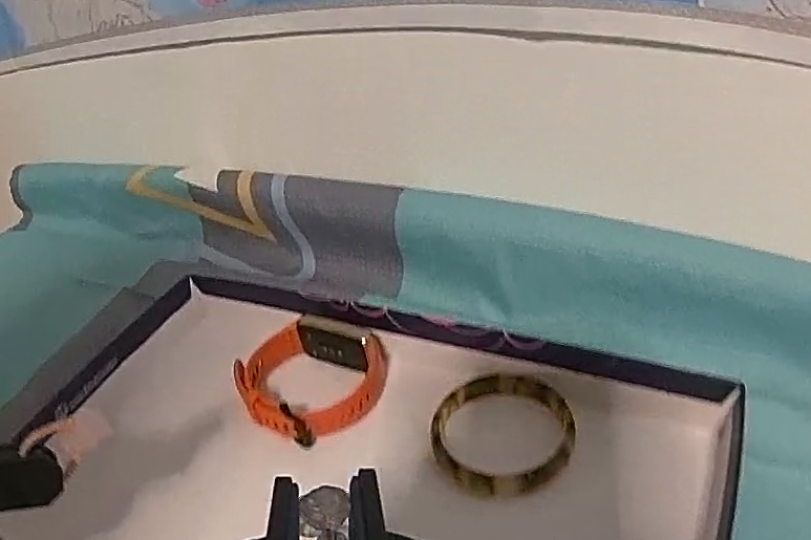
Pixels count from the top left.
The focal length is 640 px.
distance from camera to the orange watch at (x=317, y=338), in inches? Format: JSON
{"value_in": 12.5}

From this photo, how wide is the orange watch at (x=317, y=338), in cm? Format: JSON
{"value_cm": 6.9}

